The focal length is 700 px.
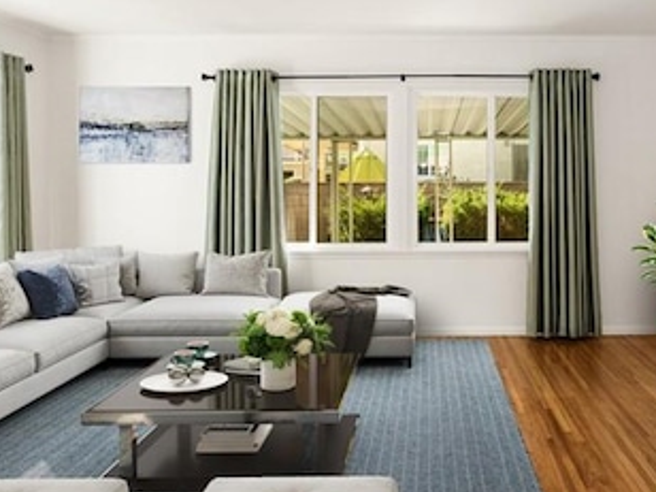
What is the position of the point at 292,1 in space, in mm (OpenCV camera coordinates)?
(-240, -1725, 4829)

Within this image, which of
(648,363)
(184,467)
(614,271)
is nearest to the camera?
(184,467)

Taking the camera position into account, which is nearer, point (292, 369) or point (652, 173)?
point (292, 369)

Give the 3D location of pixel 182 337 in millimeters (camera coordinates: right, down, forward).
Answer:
(-978, 614, 5127)

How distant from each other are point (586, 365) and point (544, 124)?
2.03m

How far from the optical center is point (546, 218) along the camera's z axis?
5767 millimetres

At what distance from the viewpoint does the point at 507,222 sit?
6.11m

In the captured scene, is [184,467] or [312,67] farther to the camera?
[312,67]

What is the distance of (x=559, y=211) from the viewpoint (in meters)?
5.74

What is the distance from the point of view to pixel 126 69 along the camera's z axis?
6.32 meters

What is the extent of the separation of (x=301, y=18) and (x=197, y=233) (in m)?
2.16

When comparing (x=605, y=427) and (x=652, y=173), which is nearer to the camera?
(x=605, y=427)

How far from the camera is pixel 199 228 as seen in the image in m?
6.41

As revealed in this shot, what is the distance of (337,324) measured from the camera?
5.19 m

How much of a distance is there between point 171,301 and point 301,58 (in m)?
2.31

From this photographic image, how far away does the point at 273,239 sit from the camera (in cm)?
608

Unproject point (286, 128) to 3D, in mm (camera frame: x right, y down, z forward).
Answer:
(-352, -1056, 6256)

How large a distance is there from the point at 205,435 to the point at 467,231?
3301 millimetres

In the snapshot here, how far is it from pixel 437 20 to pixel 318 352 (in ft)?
9.66

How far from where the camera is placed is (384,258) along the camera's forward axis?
6198 millimetres

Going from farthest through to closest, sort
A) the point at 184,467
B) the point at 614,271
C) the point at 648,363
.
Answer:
1. the point at 614,271
2. the point at 648,363
3. the point at 184,467

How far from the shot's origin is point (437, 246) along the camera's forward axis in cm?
615

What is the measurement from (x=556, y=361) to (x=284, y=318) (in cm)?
269
